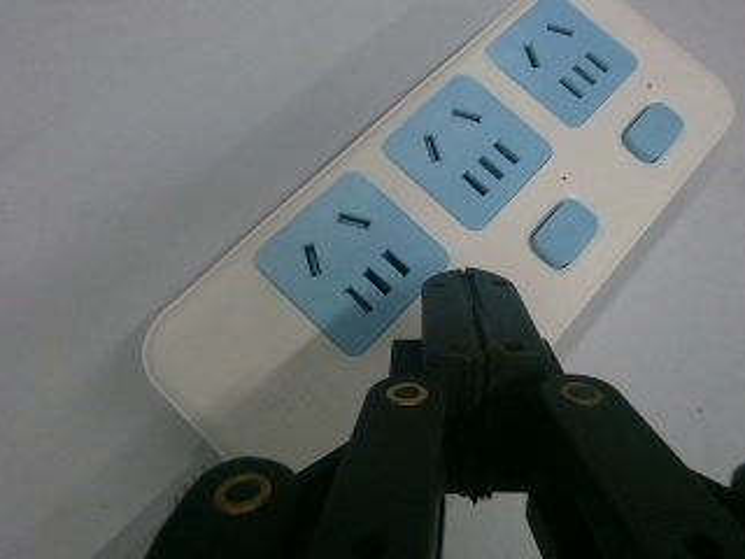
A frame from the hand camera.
The breadth of the small blue button near 562,238 is about 1 centimeter.
